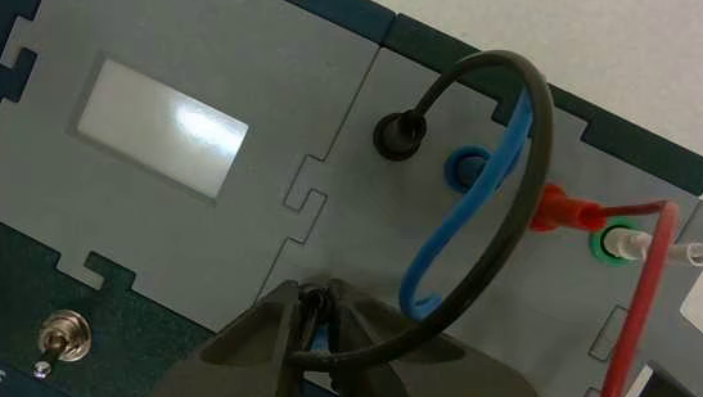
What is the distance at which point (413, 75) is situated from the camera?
0.526 feet

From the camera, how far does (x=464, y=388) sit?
0.262 ft

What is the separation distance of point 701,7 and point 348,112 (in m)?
0.177

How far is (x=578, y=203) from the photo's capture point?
0.448ft

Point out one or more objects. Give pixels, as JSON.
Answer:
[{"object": "black wire", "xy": [542, 154]}]

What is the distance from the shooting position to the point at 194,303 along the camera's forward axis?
0.538 ft

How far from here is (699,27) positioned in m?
0.248

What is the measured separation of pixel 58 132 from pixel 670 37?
0.802ft

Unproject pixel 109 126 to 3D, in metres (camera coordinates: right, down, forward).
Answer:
(-0.074, -0.022, 0.159)

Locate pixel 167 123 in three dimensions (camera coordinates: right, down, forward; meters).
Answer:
(-0.056, -0.023, 0.160)

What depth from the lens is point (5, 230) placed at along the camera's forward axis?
161 mm

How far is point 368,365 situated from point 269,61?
0.329 ft

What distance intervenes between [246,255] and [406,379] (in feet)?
0.299

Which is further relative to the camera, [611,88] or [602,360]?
[611,88]

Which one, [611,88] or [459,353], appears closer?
[459,353]

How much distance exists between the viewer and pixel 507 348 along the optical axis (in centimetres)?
16.7

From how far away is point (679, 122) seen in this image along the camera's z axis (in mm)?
251
